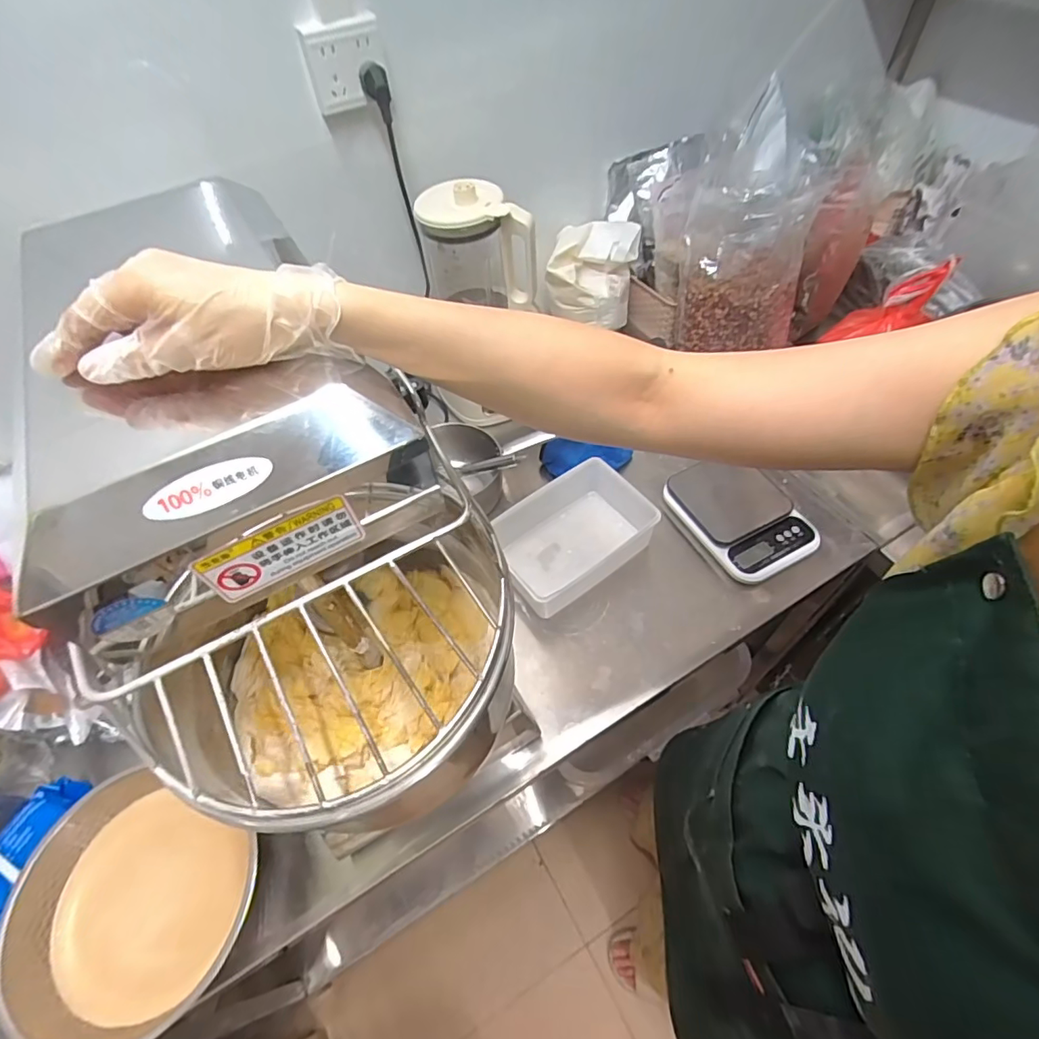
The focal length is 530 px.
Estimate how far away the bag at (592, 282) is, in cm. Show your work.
Edge pixels: (596, 220), (596, 326)
True size ≈ 19.7 cm
Size in pixels = 326 - 220 = 106 px
Depth = focal length × true size / size in pixels = 530 × 19.7 / 106 = 98.5 cm
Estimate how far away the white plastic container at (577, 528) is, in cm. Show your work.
Edge pixels: (518, 593), (650, 501)
True size ≈ 23.5 cm
Size in pixels = √((650 - 518)² + (593 - 501)²) = 161 px
Depth = focal length × true size / size in pixels = 530 × 23.5 / 161 = 77.4 cm
